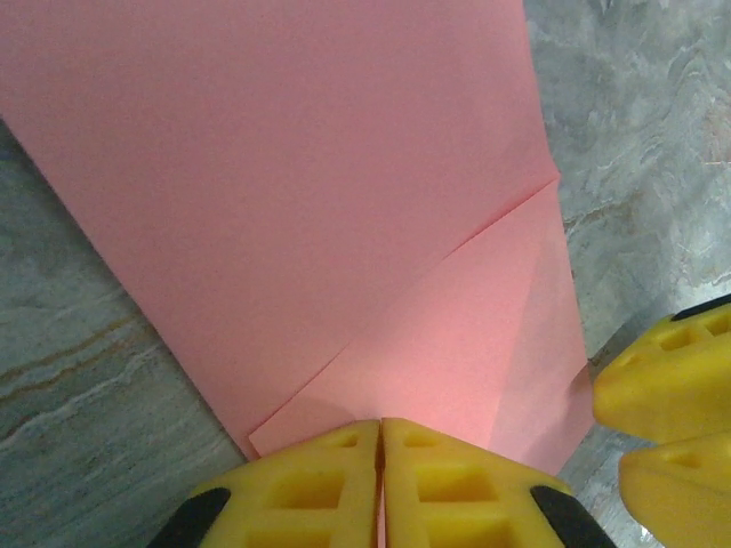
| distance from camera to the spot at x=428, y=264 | 9.5 cm |
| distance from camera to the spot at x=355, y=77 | 7.7 cm |
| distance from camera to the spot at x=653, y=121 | 14.8 cm |
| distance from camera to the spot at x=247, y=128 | 6.7 cm |
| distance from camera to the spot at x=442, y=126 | 9.1 cm |
